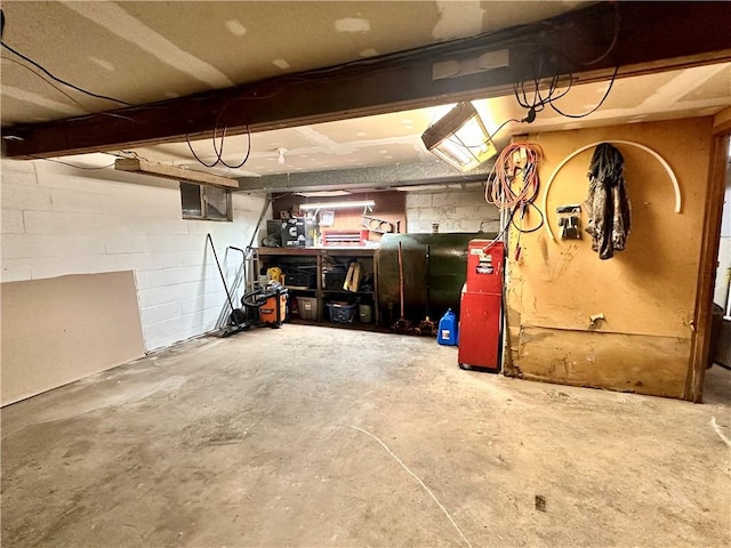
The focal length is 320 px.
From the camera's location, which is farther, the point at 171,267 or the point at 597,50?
the point at 171,267

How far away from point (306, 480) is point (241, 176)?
416 centimetres

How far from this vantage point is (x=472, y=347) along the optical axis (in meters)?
3.32

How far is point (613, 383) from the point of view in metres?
2.86

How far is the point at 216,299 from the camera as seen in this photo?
4.95 m

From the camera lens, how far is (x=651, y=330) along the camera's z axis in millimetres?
2734

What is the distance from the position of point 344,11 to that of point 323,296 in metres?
4.45

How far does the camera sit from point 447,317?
4160mm

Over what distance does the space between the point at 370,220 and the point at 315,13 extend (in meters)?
4.46

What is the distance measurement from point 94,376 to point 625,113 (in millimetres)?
5229

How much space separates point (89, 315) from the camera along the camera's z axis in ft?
10.9

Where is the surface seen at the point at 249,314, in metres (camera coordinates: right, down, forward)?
(-1.89, 0.66, 5.30)

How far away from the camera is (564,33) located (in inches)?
52.5

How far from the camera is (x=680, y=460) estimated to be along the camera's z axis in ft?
6.45

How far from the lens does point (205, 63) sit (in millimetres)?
1636

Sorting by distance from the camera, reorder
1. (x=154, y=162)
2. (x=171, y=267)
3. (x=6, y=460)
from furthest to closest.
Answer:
(x=171, y=267), (x=154, y=162), (x=6, y=460)

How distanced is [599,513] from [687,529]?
0.35 m

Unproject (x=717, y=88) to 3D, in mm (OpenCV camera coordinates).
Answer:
(2142, -1128, 1975)

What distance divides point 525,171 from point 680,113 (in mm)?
1066

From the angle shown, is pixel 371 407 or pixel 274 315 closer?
pixel 371 407

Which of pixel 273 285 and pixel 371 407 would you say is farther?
pixel 273 285

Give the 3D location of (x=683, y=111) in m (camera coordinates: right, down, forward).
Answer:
(2.32, -1.19, 2.37)

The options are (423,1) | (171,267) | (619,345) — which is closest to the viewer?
(423,1)
